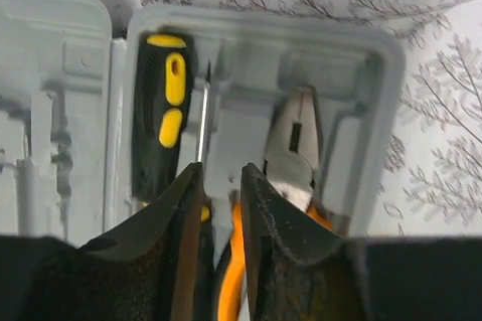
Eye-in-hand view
1. Which way should the wrist camera pan, right or left, to bring the grey plastic case at (14, 146) to the middle of the image?
left
2. Reading the photo right to left like a line of Arabic text, do you come to the grey plastic case at (14, 146) after or before the photo's centre?
after
